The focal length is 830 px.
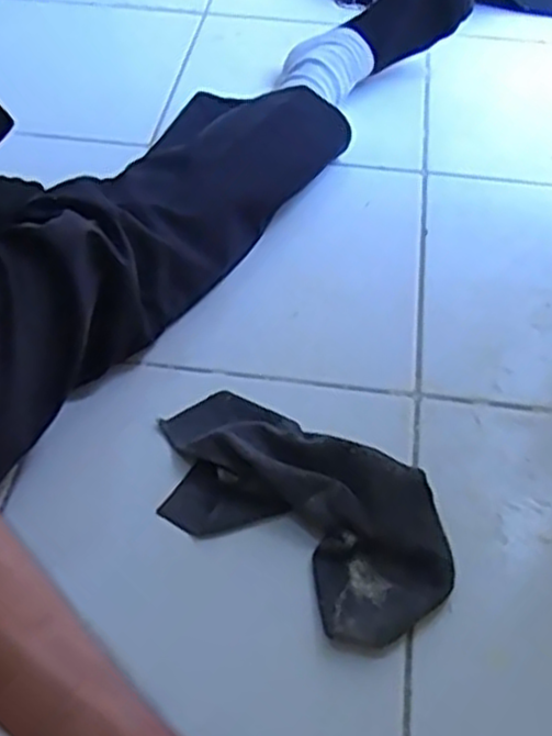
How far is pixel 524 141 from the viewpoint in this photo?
948 millimetres

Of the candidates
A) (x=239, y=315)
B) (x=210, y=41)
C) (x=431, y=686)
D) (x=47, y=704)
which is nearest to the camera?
(x=47, y=704)

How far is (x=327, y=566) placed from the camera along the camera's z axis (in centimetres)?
58.1

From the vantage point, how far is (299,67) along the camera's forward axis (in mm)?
867

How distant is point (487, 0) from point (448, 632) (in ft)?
2.81

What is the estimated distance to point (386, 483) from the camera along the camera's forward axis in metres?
0.59

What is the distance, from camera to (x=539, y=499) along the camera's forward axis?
62.2cm

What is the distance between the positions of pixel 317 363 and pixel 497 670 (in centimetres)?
27.6

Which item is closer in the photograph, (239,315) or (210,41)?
(239,315)

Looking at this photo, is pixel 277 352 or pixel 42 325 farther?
pixel 277 352

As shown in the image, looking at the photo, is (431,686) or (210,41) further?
(210,41)

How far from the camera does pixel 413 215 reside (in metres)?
0.82

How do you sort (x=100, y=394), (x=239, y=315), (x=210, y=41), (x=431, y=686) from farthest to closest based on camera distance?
1. (x=210, y=41)
2. (x=239, y=315)
3. (x=100, y=394)
4. (x=431, y=686)

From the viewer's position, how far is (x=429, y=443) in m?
0.66

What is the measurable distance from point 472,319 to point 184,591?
1.124 ft

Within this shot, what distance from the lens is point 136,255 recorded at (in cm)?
63.4

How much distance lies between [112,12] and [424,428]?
0.74 metres

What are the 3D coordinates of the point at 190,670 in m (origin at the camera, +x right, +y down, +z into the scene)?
(-0.055, 0.194, 0.554)

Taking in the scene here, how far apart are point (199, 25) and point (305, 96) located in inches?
11.67

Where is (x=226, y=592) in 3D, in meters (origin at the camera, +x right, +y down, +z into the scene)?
(-0.034, 0.154, 0.588)

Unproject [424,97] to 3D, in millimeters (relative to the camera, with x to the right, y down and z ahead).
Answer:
(176, -320, 956)

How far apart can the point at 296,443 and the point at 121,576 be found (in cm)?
15.3

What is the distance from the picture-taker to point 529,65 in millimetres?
1036
